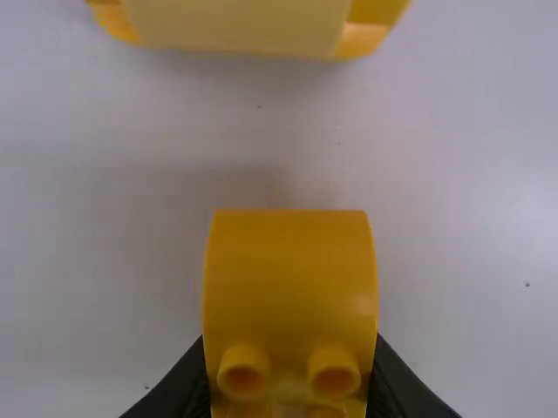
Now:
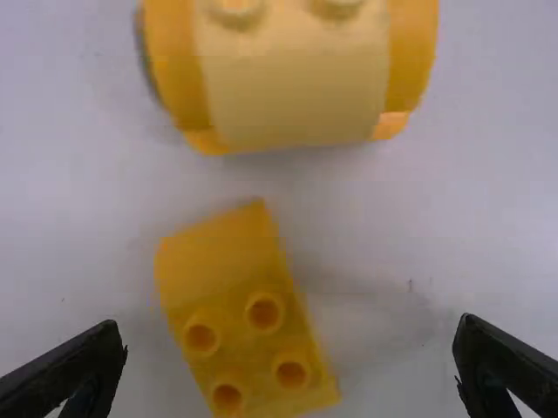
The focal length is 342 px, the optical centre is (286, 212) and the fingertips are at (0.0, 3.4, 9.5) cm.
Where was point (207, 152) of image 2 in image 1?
[116, 36]
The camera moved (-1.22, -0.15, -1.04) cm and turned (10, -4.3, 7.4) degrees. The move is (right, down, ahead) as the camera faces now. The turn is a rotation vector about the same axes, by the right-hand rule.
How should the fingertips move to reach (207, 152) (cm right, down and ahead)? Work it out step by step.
In image 1: (116, 36)
Lens distortion: small
With the camera's turn undone = (116, 36) rotated by (-10, 4.3, -7.4) degrees = (141, 129)
Shift in x = 141 - 207 = -66 px
Pixels from centre = 141 - 286 = -145 px
Depth = (focal length × move right - pixels from centre × move ahead) / shift = (342 × (-1.22) - (-145) × (-1.04)) / (-66) = (-417.24 - 150.8) / (-66) = -568.04 / (-66) = 8.6 cm
Right of the camera = (x - centre x) × depth / focal length = (207 - 286) × 8.6 / 342 = -2.0 cm
Down from the camera = (y - centre y) × depth / focal length = (152 - 212) × 8.6 / 342 = -1.5 cm
Offset = (right, down, depth) - fingertips = (-2.0, -1.5, 8.6) - (0.0, 3.4, 9.5) = (-2.0, -4.9, -0.9) cm
Is that point where the fingertips would close? no
